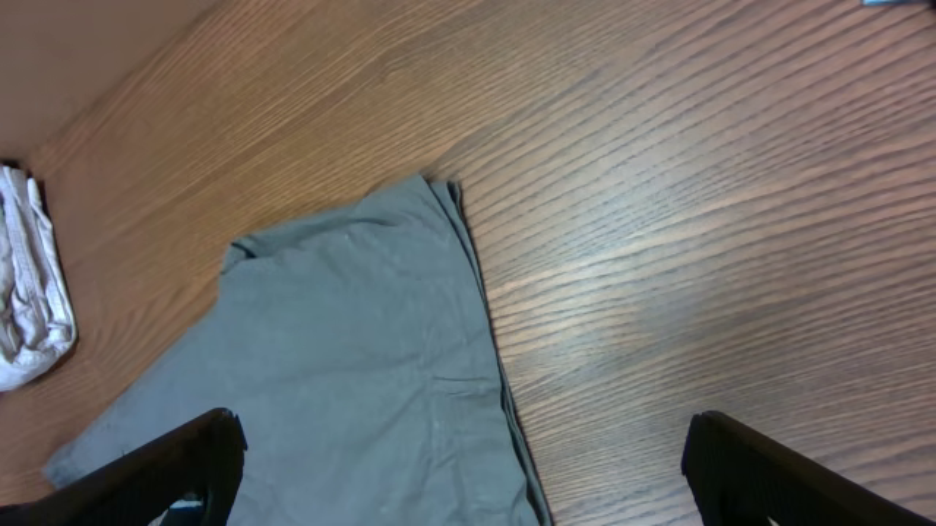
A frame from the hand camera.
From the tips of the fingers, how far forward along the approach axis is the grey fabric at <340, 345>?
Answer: Still 27.5 cm.
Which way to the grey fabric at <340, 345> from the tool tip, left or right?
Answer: I'd say left.
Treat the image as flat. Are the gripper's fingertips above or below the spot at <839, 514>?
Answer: The gripper's fingertips appear above the spot at <839, 514> in the image.
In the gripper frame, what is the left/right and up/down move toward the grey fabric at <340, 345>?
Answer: Move 11.0 cm to the left and 16.9 cm down.
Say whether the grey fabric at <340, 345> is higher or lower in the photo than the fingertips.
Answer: The grey fabric at <340, 345> is higher in the photo.
